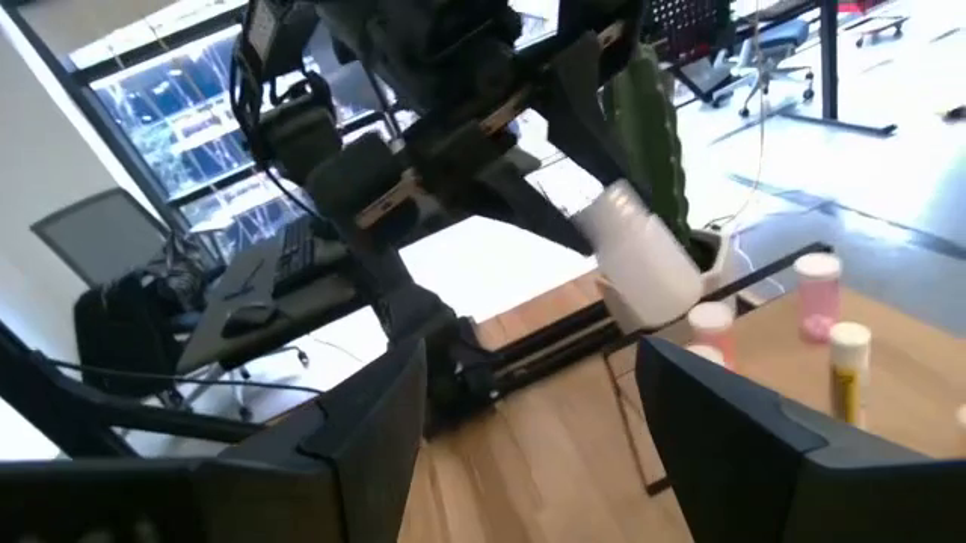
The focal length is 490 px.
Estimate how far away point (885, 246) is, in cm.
183.3
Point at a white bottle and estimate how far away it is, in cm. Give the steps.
Location: (645, 264)
Opposite edges: (595, 199), (683, 313)
Size in pixels = sqrt((683 - 595)^2 + (313 - 199)^2) = 144 px
Real size: about 6.9 cm
Depth = focal length * real size / size in pixels = 490 * 6.9 / 144 = 23.5 cm
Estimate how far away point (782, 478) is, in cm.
6.2
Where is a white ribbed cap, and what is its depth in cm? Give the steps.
Location: (850, 337)
Opposite edges: (851, 323), (851, 368)
Size in pixels = 368 - 323 = 45 px
Real size: about 2.4 cm
Depth = focal length * real size / size in pixels = 490 * 2.4 / 45 = 26.1 cm
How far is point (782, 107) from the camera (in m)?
3.190
